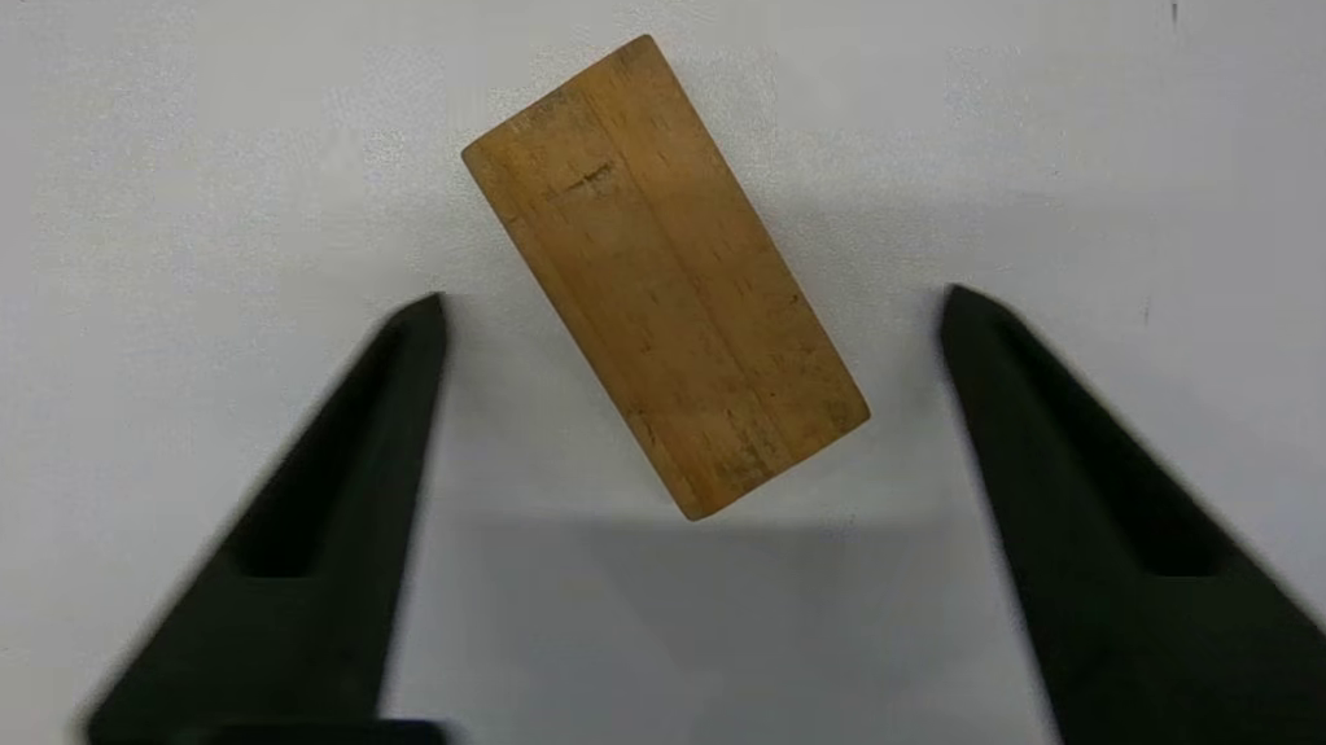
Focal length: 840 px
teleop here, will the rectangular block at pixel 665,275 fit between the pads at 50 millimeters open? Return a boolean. true
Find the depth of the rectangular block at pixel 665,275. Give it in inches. Approximately 5.0 inches.
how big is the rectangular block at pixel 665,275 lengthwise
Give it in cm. 6.8 centimeters, roughly.
